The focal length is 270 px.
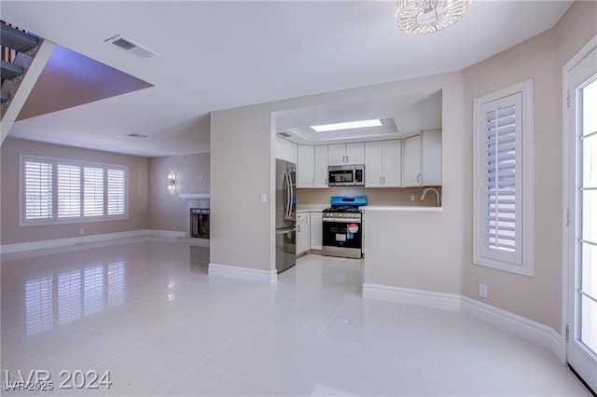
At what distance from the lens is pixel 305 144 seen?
6008mm

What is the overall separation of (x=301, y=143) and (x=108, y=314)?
14.7ft

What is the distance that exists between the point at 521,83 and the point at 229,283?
388 cm

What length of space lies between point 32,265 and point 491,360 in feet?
21.9

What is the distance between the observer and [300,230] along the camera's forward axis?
5414mm

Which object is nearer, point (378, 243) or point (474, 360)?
point (474, 360)

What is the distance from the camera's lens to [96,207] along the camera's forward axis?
7488 millimetres

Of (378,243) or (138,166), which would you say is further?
(138,166)

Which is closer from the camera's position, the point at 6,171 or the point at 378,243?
the point at 378,243

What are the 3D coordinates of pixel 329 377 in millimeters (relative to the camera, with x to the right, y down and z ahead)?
(205, 1179, 1761)

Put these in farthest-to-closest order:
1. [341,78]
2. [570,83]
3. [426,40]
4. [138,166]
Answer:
[138,166]
[341,78]
[426,40]
[570,83]

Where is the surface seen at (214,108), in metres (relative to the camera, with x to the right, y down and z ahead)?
(-1.28, -1.36, 4.06)

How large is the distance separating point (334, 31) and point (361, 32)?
0.71ft

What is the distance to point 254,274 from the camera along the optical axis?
3.88 meters

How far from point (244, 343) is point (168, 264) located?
10.9ft

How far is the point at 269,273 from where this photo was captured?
12.4 ft

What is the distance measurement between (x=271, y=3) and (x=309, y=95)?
173cm

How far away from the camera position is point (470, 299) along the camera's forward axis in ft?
8.92

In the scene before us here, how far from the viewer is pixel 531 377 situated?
1770mm

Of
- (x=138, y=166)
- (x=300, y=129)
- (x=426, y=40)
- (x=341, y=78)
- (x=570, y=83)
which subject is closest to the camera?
(x=570, y=83)

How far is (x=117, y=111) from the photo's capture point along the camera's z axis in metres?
4.11

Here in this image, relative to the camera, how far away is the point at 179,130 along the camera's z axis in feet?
17.2

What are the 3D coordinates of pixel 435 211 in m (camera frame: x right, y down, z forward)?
(1.48, 0.14, 2.90)
